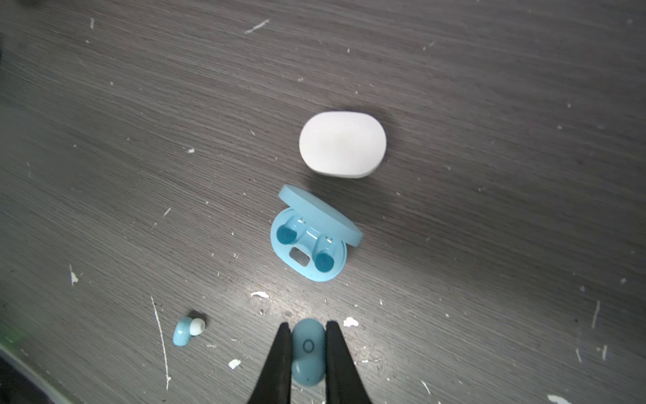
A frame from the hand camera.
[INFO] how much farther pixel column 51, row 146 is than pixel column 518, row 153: 90 millimetres
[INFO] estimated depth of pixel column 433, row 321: 161 millimetres
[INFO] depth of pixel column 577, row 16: 149 millimetres
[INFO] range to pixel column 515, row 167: 153 millimetres
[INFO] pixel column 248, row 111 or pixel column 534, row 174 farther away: Pixel column 248, row 111
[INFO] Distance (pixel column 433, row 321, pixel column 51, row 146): 399 millimetres
